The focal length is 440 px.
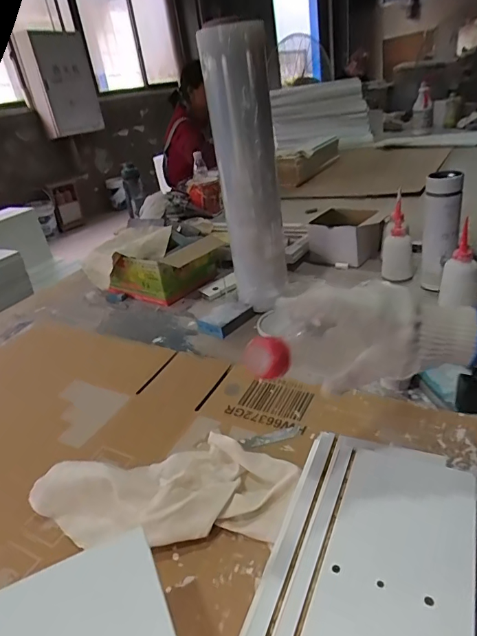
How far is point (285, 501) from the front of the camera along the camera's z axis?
0.469 meters

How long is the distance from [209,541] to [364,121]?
2232mm

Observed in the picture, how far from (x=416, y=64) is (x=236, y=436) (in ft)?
8.585

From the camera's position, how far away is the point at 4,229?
2.108 meters

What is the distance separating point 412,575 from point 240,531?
0.201 meters

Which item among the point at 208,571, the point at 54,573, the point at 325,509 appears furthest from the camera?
the point at 208,571

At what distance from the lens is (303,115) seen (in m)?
2.100

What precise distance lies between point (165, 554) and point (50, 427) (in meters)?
0.297

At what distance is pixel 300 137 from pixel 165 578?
2212 millimetres

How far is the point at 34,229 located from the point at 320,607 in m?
2.346

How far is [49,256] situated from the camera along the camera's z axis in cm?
237.2

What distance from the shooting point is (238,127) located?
2.388 feet

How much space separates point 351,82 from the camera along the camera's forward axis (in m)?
1.960

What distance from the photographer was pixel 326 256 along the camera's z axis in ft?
3.618

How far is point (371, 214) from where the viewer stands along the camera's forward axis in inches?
41.83

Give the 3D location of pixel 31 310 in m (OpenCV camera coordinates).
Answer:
(-0.495, -0.017, 1.051)

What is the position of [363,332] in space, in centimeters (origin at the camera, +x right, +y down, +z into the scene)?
(10.2, 1.2, 35.7)

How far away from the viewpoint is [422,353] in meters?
0.353

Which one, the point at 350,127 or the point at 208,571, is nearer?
the point at 208,571

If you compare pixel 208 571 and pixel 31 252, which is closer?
pixel 208 571

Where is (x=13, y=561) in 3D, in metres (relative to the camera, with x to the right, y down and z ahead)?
(-0.244, 0.264, 0.476)

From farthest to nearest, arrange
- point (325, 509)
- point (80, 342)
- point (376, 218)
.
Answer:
point (376, 218)
point (80, 342)
point (325, 509)

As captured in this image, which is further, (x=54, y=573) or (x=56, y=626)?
(x=54, y=573)
